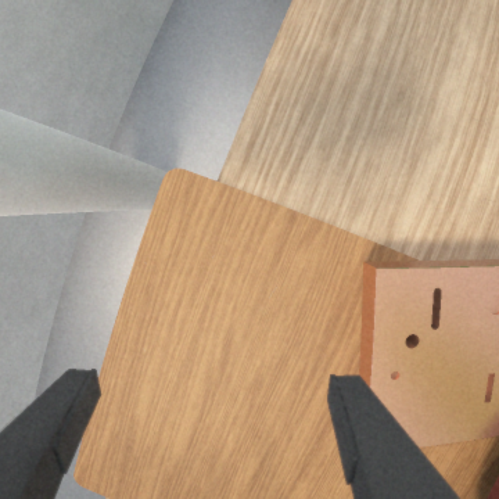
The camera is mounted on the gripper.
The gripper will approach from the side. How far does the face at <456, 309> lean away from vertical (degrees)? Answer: 90
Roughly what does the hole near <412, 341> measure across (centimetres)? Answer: 0.9
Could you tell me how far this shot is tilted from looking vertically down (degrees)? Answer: 6
